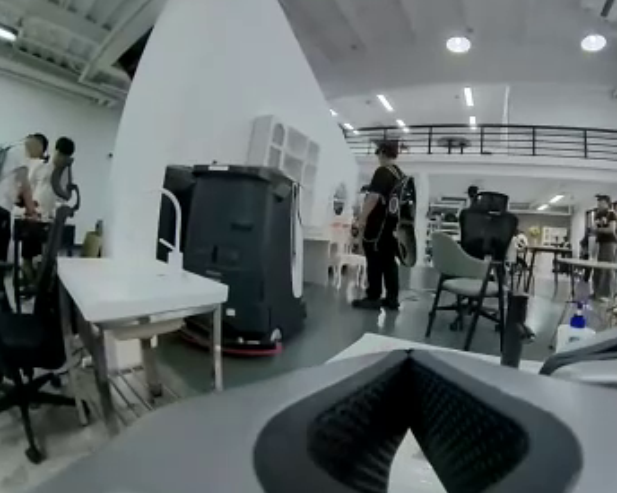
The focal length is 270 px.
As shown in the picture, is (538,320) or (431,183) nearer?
(538,320)

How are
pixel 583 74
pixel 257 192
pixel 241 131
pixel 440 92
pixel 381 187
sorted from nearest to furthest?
pixel 257 192, pixel 381 187, pixel 241 131, pixel 583 74, pixel 440 92

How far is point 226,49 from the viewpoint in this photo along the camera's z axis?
7.563 feet

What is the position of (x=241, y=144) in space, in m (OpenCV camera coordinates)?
(-0.724, -1.023, 2.764)

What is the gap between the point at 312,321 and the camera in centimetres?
212.7

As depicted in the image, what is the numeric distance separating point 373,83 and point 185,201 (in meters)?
6.627

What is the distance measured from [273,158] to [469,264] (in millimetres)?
2307

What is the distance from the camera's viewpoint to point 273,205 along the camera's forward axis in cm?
154.3

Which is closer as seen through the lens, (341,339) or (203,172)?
(203,172)

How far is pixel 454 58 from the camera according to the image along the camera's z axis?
16.206ft

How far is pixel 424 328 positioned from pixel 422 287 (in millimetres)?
1678

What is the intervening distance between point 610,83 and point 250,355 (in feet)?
26.510

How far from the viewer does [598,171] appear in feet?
10.896

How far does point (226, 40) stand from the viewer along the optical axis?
7.435ft

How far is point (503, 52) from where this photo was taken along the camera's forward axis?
4207 millimetres

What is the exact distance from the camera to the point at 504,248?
1.686 metres

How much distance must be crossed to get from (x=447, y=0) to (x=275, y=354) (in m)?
6.914

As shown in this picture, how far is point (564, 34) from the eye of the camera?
9.647 ft

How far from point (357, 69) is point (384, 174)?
5.944 meters

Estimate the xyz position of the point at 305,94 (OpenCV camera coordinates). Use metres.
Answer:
(-0.136, -2.094, 3.497)

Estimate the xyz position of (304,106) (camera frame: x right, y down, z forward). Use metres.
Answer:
(-0.144, -1.894, 3.498)

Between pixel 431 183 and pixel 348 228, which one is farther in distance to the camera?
pixel 431 183

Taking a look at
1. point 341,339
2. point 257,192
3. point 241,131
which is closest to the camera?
point 257,192
